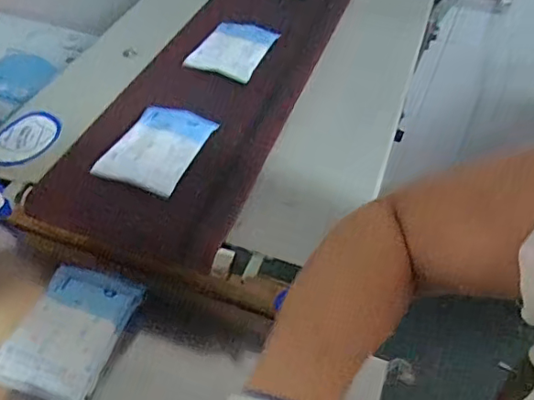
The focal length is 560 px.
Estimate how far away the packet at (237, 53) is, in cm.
73.5
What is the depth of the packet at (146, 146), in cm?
59.2
